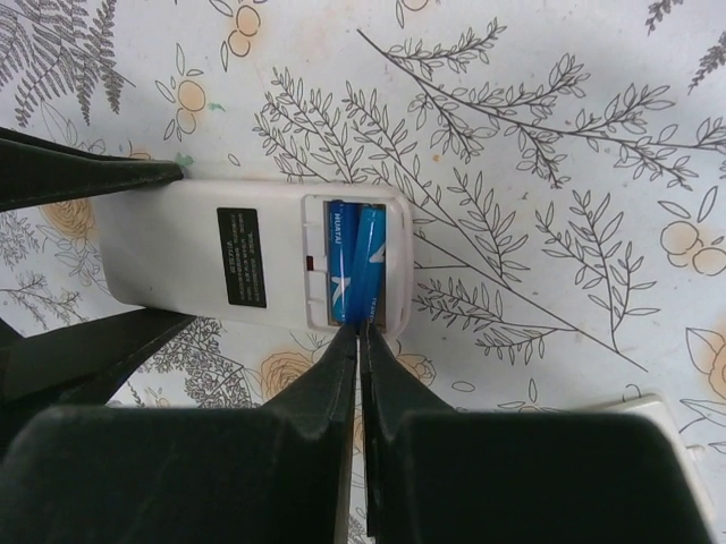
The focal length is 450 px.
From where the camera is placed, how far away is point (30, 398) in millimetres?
134

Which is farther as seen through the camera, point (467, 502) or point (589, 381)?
point (589, 381)

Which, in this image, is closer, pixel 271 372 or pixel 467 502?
pixel 467 502

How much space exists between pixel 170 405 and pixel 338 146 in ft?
0.564

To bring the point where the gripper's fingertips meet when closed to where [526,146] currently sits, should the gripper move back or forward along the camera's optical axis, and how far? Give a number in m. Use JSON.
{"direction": "back", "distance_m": 0.019}

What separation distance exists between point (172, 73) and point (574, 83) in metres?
0.140

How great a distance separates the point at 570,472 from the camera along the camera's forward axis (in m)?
0.032

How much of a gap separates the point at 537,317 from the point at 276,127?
0.365 ft

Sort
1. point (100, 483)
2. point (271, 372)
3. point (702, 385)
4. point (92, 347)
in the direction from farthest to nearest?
1. point (271, 372)
2. point (92, 347)
3. point (702, 385)
4. point (100, 483)

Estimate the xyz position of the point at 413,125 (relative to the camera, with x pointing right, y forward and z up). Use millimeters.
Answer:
(16, 140, 48)

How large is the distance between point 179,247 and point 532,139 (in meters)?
0.130

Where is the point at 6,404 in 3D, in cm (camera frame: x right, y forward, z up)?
(-10.6, 13.1, -3.8)

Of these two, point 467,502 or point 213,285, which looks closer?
point 467,502

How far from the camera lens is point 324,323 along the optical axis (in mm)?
162

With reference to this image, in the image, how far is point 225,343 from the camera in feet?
0.678

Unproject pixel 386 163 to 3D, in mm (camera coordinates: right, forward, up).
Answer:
(8, 148, 37)

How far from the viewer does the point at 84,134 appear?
7.68 inches

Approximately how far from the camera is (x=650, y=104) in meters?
0.115

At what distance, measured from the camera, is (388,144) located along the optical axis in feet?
0.476

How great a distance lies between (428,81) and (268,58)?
2.23 inches

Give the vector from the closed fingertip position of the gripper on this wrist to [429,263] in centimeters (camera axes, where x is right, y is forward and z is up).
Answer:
(2.4, 0.5, 2.4)

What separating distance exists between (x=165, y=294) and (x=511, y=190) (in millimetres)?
138

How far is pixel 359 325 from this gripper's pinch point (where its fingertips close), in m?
0.005

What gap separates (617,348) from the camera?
0.140 metres

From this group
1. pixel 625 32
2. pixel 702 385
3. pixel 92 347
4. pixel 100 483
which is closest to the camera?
pixel 100 483

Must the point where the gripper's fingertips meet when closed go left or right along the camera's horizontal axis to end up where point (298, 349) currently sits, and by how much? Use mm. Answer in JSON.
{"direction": "left", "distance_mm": 26}

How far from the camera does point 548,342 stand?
148 millimetres
